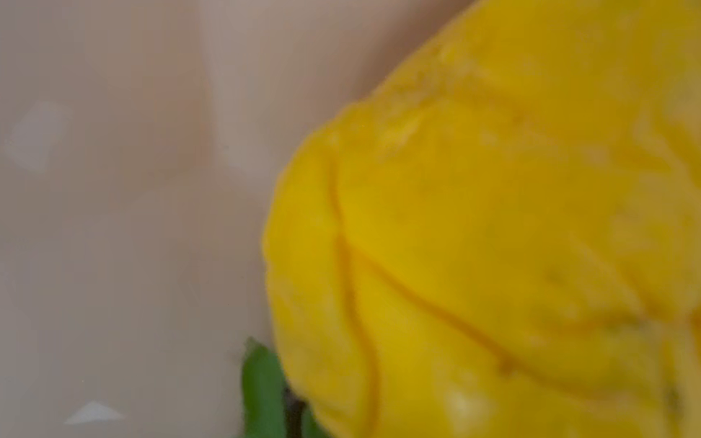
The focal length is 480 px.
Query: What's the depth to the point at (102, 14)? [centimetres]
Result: 6.1 centimetres
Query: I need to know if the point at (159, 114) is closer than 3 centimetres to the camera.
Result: no
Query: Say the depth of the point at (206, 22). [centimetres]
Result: 6.2 centimetres
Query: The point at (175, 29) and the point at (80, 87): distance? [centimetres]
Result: 1.5 centimetres
